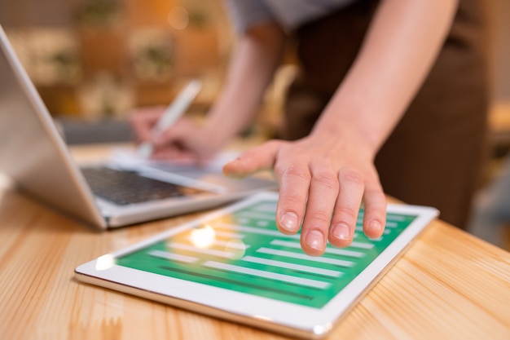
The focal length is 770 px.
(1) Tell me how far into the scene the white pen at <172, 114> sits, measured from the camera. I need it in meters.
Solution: Approx. 1.041 meters.
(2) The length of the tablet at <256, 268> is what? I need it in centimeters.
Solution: Approx. 26.0 centimeters.
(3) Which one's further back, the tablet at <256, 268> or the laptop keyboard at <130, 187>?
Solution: The laptop keyboard.
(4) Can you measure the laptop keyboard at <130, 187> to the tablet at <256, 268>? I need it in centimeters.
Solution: Approx. 26.4 centimeters.
